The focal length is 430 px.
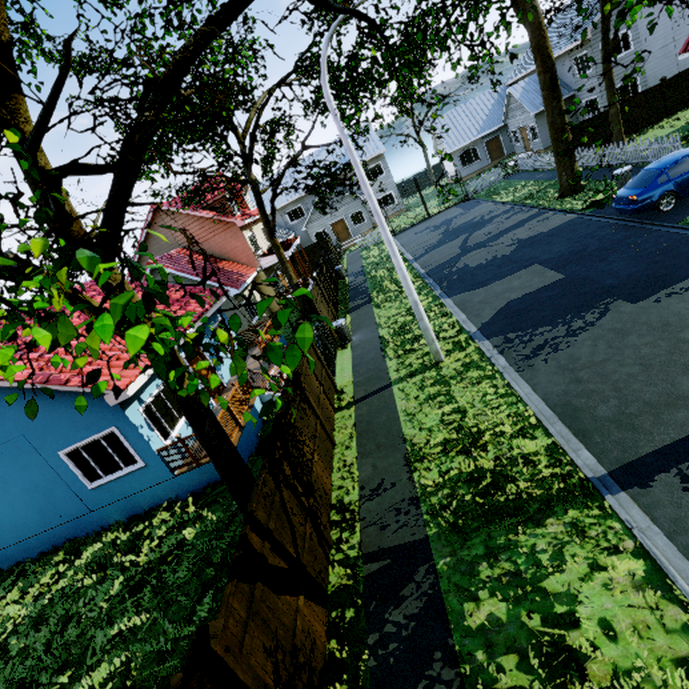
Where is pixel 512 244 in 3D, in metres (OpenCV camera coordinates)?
(7.61, -4.50, 20.05)

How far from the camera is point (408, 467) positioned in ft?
29.9

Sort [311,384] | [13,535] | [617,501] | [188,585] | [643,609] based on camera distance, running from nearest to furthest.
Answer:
[643,609] < [617,501] < [188,585] < [311,384] < [13,535]

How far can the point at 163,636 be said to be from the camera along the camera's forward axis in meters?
7.48

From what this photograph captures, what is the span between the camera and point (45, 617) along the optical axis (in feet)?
33.3

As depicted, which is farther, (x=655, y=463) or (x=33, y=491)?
(x=33, y=491)

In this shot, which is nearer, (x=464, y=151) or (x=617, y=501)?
(x=617, y=501)

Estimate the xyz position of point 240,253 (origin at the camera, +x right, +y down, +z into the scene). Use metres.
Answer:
(-6.69, -5.73, 27.37)

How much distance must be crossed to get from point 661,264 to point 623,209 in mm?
4687

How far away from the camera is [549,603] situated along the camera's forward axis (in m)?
5.52

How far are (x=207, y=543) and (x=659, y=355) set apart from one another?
10.5 meters

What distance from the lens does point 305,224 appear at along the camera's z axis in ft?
142

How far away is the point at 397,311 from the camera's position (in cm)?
1881

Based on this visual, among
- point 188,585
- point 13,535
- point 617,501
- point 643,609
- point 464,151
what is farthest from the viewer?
point 464,151

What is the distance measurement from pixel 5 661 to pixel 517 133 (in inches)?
1840

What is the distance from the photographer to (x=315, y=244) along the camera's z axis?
37.5m

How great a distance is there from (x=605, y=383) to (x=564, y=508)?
3.45 m

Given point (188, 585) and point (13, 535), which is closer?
point (188, 585)

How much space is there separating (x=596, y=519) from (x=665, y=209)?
1348 centimetres

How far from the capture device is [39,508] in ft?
39.9

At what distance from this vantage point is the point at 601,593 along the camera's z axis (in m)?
5.40

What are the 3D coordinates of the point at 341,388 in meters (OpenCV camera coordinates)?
(-0.11, 1.50, 14.16)

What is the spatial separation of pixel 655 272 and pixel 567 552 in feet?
30.8
